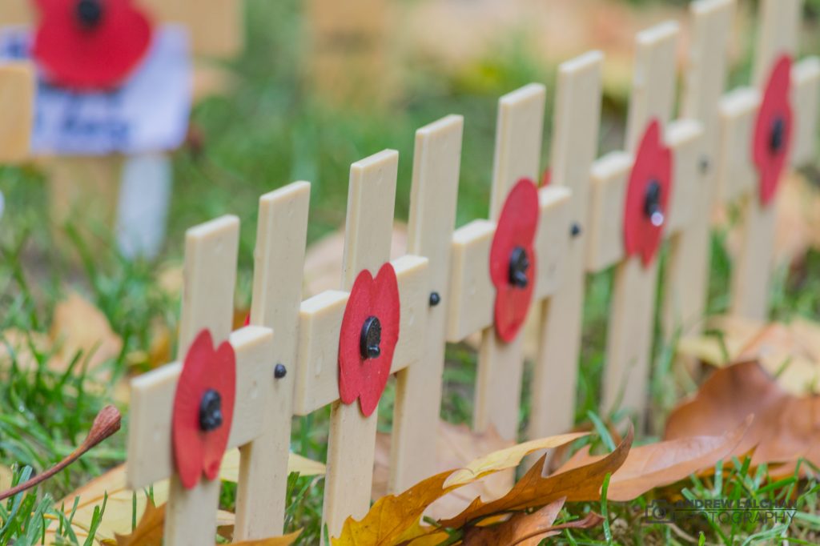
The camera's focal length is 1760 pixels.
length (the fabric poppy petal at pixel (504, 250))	48mm
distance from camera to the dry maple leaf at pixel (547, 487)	471mm
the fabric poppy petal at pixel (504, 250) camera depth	517mm
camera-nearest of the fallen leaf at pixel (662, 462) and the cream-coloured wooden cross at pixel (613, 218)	the fallen leaf
